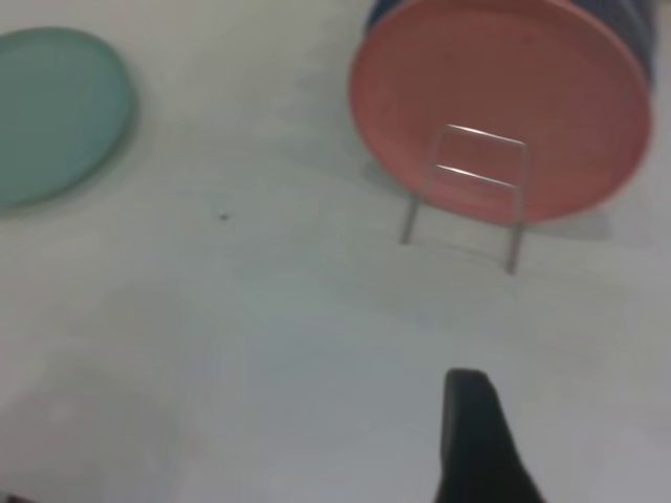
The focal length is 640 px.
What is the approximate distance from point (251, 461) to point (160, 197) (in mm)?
246

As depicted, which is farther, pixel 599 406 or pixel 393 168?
pixel 393 168

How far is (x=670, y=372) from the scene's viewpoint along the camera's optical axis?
453mm

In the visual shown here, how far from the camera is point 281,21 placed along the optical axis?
25.98 inches

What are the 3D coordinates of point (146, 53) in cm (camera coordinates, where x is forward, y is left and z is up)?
(65.0, 18.6, 20.6)

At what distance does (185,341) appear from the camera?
49.2cm

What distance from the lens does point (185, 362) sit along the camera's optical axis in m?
0.483

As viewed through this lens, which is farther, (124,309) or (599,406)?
(124,309)

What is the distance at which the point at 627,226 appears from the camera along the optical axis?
1.685 ft

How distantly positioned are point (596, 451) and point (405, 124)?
0.270 m

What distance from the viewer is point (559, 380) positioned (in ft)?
1.496

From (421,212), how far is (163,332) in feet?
0.758

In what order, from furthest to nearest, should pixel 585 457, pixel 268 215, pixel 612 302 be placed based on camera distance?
pixel 268 215
pixel 612 302
pixel 585 457

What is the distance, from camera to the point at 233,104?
1.998 ft

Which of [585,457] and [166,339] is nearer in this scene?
[585,457]

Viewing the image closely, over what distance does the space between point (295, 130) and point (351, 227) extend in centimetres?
12.0

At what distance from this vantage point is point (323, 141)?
57.9cm

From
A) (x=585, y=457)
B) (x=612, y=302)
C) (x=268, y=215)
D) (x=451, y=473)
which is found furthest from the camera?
(x=268, y=215)

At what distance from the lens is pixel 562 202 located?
18.97 inches

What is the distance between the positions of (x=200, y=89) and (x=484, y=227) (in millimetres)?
304

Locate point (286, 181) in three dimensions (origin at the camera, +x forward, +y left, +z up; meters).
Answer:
(0.560, 0.038, 0.066)

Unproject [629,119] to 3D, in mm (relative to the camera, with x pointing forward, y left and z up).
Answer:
(416, -194, 89)

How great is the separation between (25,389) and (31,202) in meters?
0.174
